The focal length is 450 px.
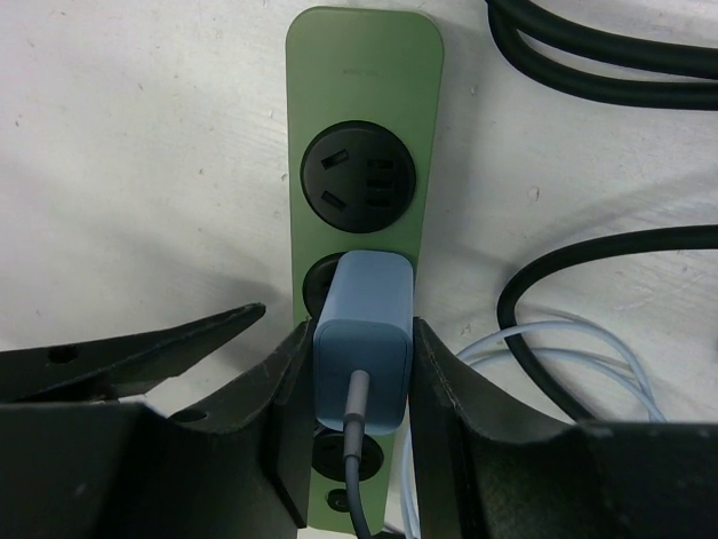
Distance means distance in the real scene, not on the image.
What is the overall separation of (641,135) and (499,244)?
5.8cm

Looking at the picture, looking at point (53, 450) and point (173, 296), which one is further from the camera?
point (173, 296)

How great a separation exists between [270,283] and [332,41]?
12.4cm

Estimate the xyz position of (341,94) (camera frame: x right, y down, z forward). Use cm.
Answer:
(-0.5, -5.3, 13.5)

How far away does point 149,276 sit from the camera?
0.257 meters

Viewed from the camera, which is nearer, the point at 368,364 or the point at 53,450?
the point at 53,450

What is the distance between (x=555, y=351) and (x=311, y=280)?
0.337ft

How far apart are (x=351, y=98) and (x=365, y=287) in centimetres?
5.7

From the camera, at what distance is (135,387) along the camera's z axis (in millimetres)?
192

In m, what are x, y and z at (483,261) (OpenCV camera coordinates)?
(0.049, -0.003, 0.176)

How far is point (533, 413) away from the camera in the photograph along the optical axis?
73 millimetres

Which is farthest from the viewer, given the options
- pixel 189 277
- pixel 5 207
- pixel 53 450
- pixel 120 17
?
pixel 5 207

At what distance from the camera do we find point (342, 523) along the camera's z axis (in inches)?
9.15

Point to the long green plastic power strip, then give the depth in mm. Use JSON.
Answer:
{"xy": [358, 96], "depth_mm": 135}

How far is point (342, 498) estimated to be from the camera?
22.4cm

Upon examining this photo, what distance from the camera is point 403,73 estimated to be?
0.130m

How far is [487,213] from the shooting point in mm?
167

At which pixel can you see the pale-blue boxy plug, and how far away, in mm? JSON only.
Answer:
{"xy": [360, 338], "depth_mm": 123}

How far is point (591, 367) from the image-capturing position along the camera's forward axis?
0.179 meters
